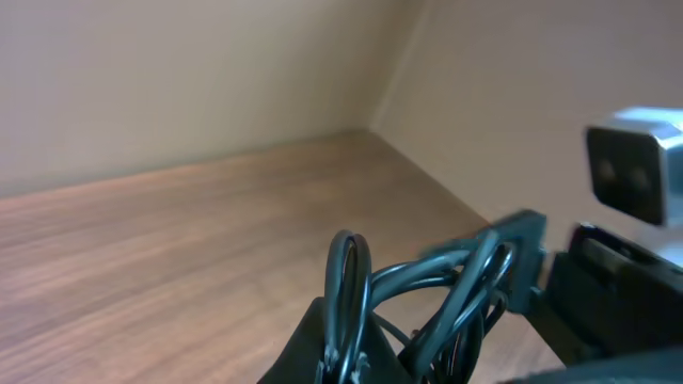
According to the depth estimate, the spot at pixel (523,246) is 0.205 m from the camera.
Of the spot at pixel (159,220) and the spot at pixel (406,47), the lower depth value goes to the spot at pixel (159,220).
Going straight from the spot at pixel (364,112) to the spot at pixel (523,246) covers 0.814 m.
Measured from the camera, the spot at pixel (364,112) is 0.976 m away.
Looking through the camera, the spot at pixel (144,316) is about 0.421 m away.
